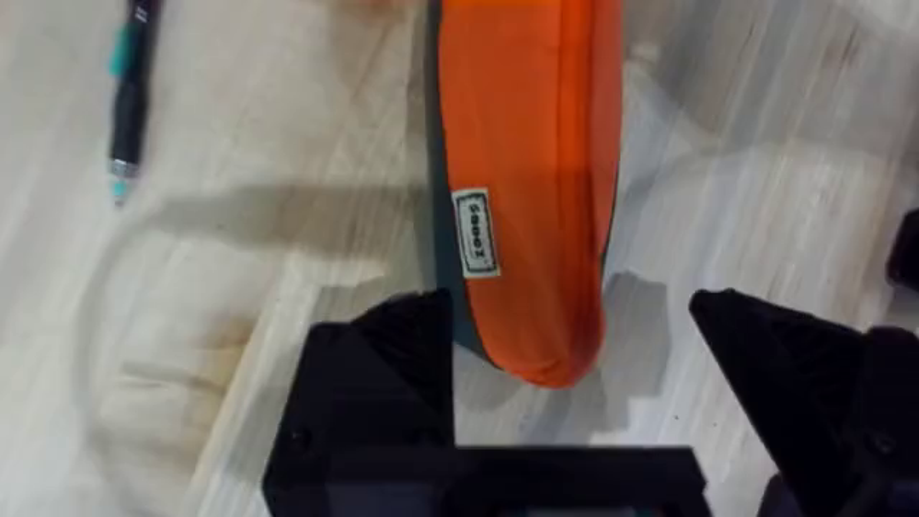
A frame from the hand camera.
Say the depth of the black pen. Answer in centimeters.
~22.7 cm.
